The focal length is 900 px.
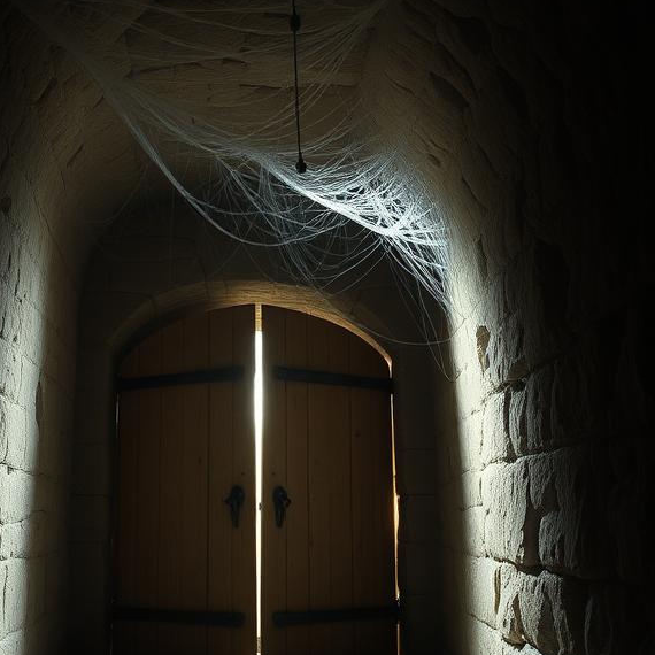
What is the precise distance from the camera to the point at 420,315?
4.78 metres

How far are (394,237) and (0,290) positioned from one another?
185cm

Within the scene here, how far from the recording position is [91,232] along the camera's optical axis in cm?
447

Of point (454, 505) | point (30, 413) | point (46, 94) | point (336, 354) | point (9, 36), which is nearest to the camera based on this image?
point (9, 36)

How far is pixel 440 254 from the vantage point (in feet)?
12.9

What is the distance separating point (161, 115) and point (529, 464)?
186 centimetres

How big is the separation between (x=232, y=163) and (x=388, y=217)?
861mm

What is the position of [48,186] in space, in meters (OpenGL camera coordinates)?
(-1.09, 0.55, -3.41)

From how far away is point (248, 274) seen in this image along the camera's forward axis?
466 cm

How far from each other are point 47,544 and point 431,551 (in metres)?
1.87

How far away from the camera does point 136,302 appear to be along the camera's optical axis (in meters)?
4.64

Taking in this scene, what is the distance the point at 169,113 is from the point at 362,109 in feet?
2.69

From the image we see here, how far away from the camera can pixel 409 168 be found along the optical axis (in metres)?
3.69

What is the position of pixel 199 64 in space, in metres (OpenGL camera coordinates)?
(-0.48, 0.99, -3.32)

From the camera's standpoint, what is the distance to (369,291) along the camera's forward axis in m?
4.75

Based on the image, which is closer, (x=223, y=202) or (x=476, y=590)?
(x=476, y=590)

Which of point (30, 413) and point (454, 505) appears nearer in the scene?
point (30, 413)

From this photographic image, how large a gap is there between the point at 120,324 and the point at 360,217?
1543 millimetres

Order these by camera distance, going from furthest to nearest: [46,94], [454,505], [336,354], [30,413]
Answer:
[336,354] > [454,505] > [30,413] > [46,94]

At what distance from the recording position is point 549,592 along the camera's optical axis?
2604 mm

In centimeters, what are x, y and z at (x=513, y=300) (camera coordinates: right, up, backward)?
(59, 9, -290)

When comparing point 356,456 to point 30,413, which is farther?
point 356,456

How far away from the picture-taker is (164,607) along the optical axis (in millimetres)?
4615
